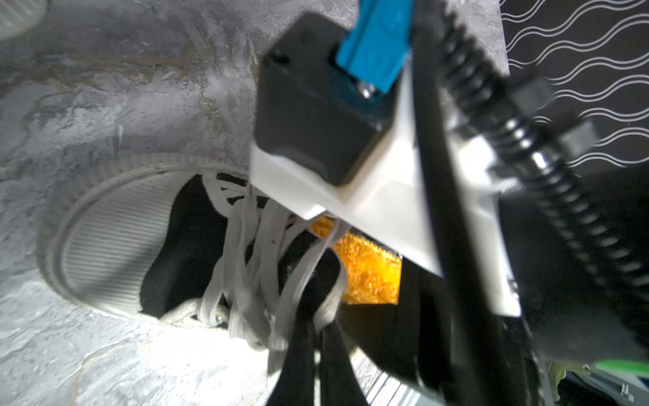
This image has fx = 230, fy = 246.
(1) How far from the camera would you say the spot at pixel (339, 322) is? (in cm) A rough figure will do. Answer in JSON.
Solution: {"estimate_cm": 14}
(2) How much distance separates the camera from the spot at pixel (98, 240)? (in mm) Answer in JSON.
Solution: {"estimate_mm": 137}
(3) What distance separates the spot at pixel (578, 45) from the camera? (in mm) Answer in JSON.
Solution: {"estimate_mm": 391}
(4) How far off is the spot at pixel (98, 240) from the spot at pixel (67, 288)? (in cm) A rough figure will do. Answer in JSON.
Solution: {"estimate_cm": 3}
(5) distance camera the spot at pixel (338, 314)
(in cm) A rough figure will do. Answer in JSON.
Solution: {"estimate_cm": 14}
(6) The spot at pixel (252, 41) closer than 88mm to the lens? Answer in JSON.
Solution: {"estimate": false}
